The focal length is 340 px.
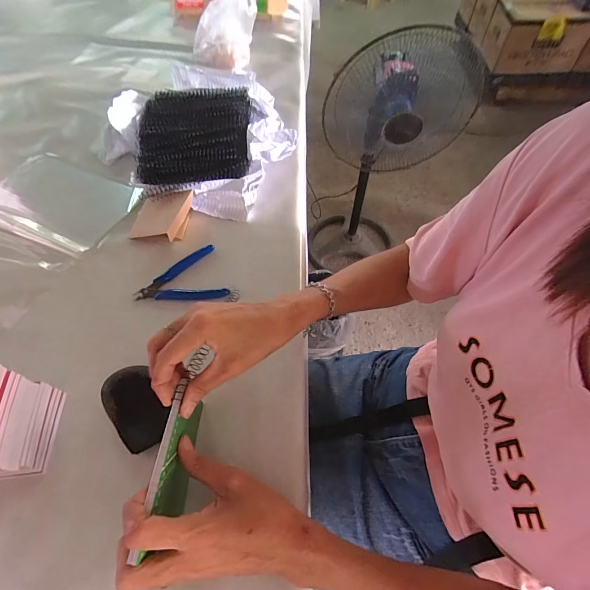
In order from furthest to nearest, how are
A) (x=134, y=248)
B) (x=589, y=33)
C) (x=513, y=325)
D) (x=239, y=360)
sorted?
(x=589, y=33) → (x=134, y=248) → (x=239, y=360) → (x=513, y=325)

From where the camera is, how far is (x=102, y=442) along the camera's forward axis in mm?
347

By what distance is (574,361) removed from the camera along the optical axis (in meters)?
0.20

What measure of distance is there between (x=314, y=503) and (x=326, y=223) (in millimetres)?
1237

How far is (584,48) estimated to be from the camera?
149.0 cm

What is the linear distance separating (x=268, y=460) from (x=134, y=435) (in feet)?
0.45

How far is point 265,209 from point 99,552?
0.44 m

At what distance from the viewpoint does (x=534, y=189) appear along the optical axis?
24.1 cm

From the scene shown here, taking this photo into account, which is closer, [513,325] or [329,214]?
[513,325]

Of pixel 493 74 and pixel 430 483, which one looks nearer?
pixel 430 483

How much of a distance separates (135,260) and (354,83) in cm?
68.9

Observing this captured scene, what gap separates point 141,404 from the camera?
34.8 centimetres

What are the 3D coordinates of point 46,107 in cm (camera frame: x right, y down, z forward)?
(-50.8, -38.4, 68.9)

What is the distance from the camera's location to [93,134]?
62.6 centimetres

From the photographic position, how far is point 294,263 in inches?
18.76

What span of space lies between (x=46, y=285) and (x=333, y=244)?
1119 millimetres

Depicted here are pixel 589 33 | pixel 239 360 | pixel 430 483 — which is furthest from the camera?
pixel 589 33

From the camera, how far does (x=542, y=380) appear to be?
0.23 m

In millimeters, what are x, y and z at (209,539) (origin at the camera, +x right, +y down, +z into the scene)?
(-63, 180, 248)

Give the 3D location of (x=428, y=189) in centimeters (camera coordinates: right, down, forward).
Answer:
(62.6, -49.6, 158.1)

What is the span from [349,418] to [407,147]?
748 millimetres

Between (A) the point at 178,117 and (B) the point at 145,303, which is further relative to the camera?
(A) the point at 178,117

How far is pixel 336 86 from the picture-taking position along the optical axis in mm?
807
